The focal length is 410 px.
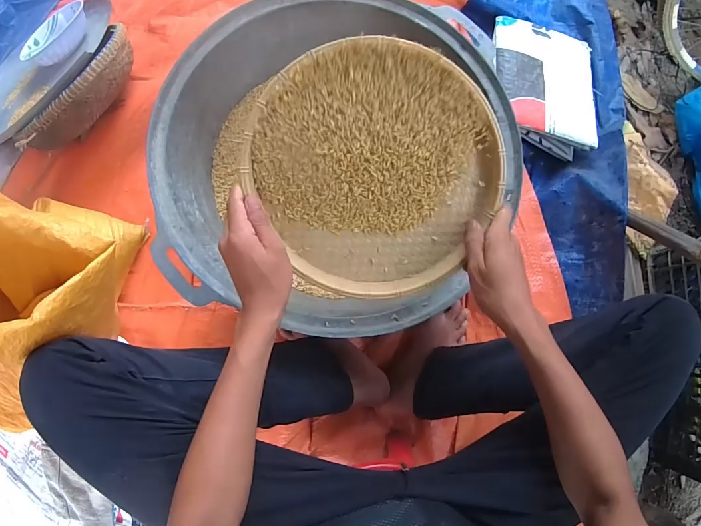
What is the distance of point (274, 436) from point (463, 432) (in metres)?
0.331

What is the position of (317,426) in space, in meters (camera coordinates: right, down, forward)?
(-0.050, 0.274, 0.647)

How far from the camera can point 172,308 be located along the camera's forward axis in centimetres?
67.7

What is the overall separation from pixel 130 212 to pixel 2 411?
1.423 ft

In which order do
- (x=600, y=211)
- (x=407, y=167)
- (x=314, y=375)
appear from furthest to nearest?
(x=600, y=211)
(x=314, y=375)
(x=407, y=167)

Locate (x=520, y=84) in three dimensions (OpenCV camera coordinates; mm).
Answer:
(340, -338, 691)

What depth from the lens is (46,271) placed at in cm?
44.1

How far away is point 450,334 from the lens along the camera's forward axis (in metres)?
0.682

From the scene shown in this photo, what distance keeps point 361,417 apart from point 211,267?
36.1 centimetres

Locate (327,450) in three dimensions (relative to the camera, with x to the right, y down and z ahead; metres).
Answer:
(-0.031, 0.316, 0.642)

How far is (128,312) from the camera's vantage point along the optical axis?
677 mm

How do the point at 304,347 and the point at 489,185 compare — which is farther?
the point at 304,347

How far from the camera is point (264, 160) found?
0.396 meters

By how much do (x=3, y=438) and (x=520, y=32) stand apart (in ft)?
4.640

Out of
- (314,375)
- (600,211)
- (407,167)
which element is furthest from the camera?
(600,211)

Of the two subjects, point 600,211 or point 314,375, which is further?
point 600,211

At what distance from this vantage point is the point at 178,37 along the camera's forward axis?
27.98 inches

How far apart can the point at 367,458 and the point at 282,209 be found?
45.6cm

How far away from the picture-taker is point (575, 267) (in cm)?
65.5

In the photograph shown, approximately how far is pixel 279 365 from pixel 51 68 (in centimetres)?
83.0

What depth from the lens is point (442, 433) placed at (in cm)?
66.6

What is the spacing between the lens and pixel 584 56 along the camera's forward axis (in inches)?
26.87
